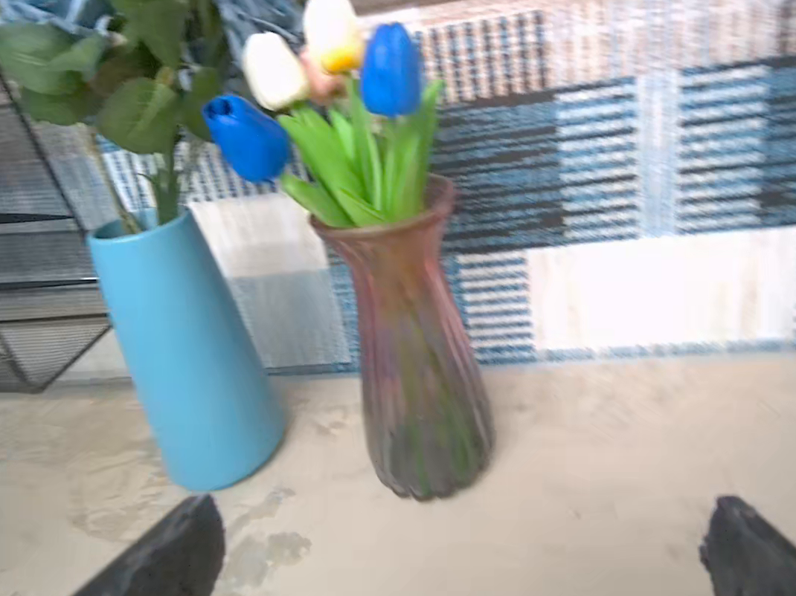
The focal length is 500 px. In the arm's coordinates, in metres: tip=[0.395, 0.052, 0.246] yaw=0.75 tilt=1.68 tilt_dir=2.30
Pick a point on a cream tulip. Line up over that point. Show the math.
Cream tulip: pixel (274, 73)
Going straight down, the gripper lands: below the image
Gap right in the image ≈ -0.099 m
Gap up in the image ≈ 0.251 m
Image right, in the arm's axes = (cos(yaw), sin(yaw)) = (cos(0.75), sin(0.75)) = (0.732, 0.682)
Image up, in the arm's axes = (-sin(yaw), cos(yaw)) = (-0.682, 0.732)
Move = gap right × image right + gap up × image up = -0.099 × (0.732, 0.682) + 0.251 × (-0.682, 0.732) = (-0.244, 0.116) m
Goal = tip + move = (0.395, 0.052) + (-0.244, 0.116) = (0.151, 0.168) m
Distance to move = √((-0.244)² + 0.116²) = 0.270 m
Lined up before moving (within 0.02 m)? 0.270 ≥ 0.02, so no
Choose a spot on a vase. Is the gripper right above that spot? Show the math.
Vase: pixel (423, 392)
Going straight down, the gripper lands: below the image
Gap right in the image ≈ -0.044 m
Gap up in the image ≈ 0.227 m
Image right, in the arm's axes = (cos(yaw), sin(yaw)) = (cos(0.75), sin(0.75)) = (0.732, 0.682)
Image up, in the arm's axes = (-sin(yaw), cos(yaw)) = (-0.682, 0.732)
Move = gap right × image right + gap up × image up = -0.044 × (0.732, 0.682) + 0.227 × (-0.682, 0.732) = (-0.187, 0.136) m
Goal = tip + move = (0.395, 0.052) + (-0.187, 0.136) = (0.208, 0.188) m
Distance to move = √((-0.187)² + 0.136²) = 0.231 m
Lined up (within 0.02 m)? 0.231 ≥ 0.02, so no
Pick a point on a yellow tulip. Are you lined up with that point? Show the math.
Yellow tulip: pixel (329, 18)
Going straight down, the gripper lands: below the image
Gap right in the image ≈ -0.058 m
Gap up in the image ≈ 0.250 m
Image right, in the arm's axes = (cos(yaw), sin(yaw)) = (cos(0.75), sin(0.75)) = (0.732, 0.682)
Image up, in the arm's axes = (-sin(yaw), cos(yaw)) = (-0.682, 0.732)
Move = gap right × image right + gap up × image up = -0.058 × (0.732, 0.682) + 0.250 × (-0.682, 0.732) = (-0.213, 0.143) m
Goal = tip + move = (0.395, 0.052) + (-0.213, 0.143) = (0.182, 0.195) m
Distance to move = √((-0.213)² + 0.143²) = 0.257 m
Lined up (within 0.02 m)? 0.257 ≥ 0.02, so no
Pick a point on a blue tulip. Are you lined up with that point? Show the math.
Blue tulip: pixel (255, 145)
Going straight down, the gripper lands: below the image
Gap right in the image ≈ -0.097 m
Gap up in the image ≈ 0.192 m
Image right, in the arm's axes = (cos(yaw), sin(yaw)) = (cos(0.75), sin(0.75)) = (0.732, 0.682)
Image up, in the arm's axes = (-sin(yaw), cos(yaw)) = (-0.682, 0.732)
Move = gap right × image right + gap up × image up = -0.097 × (0.732, 0.682) + 0.192 × (-0.682, 0.732) = (-0.202, 0.074) m
Goal = tip + move = (0.395, 0.052) + (-0.202, 0.074) = (0.193, 0.126) m
Distance to move = √((-0.202)² + 0.074²) = 0.215 m
Lined up (within 0.02 m)? 0.215 ≥ 0.02, so no
